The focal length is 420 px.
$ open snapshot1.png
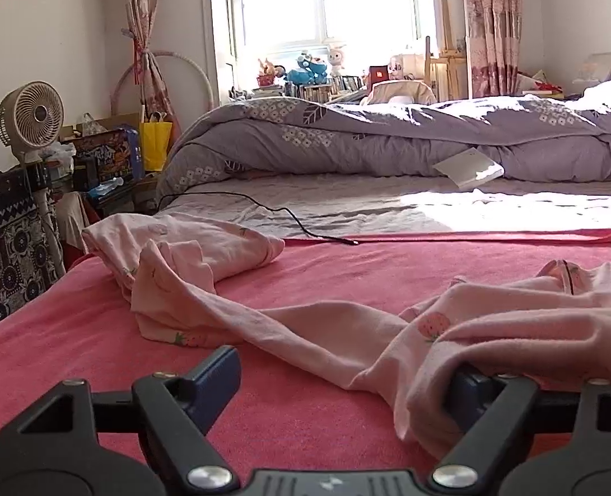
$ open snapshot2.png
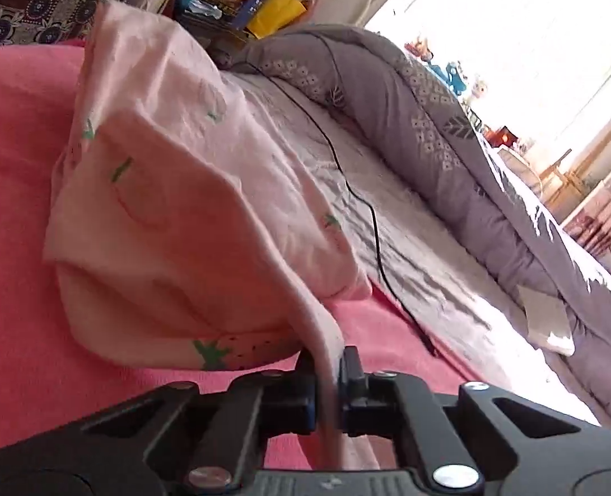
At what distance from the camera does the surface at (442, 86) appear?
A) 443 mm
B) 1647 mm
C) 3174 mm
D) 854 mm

D

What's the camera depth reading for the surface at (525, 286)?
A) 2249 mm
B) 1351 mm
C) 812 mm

C

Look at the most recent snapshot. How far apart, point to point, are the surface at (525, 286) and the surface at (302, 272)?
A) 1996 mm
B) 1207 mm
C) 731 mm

C

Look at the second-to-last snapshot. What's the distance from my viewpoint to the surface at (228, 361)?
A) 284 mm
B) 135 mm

B

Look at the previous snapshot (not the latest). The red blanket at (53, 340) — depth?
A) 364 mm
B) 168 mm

A

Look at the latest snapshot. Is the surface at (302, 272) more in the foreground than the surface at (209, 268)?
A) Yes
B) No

B

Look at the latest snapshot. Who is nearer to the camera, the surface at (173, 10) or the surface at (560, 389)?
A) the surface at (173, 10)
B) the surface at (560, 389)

B

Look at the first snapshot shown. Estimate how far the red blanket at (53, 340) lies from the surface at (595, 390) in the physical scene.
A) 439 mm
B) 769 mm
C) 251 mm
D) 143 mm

A

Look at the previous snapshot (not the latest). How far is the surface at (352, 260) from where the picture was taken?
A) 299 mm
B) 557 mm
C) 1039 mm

B

